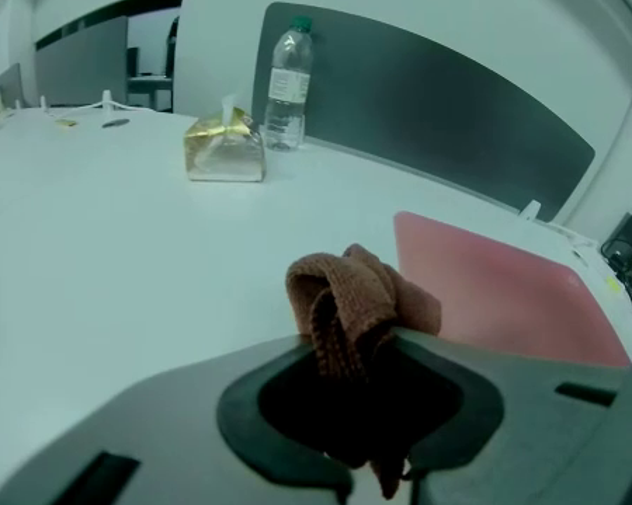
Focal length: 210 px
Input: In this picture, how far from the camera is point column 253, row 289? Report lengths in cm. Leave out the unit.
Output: 15.8
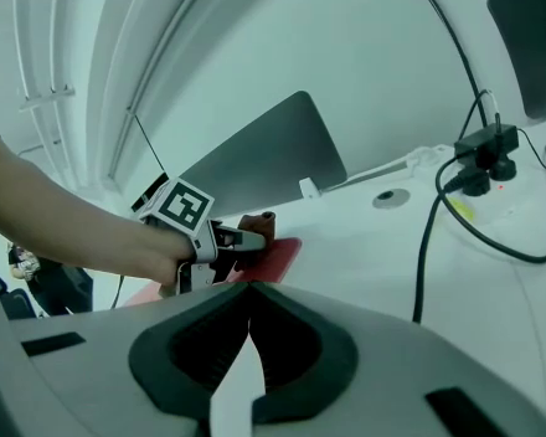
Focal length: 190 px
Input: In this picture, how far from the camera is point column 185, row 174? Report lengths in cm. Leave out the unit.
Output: 70.5
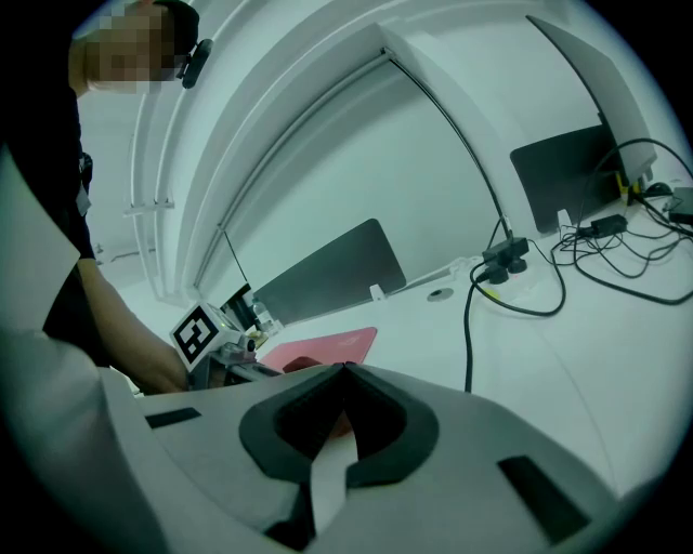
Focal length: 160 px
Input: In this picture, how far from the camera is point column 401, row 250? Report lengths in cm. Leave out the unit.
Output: 72.3
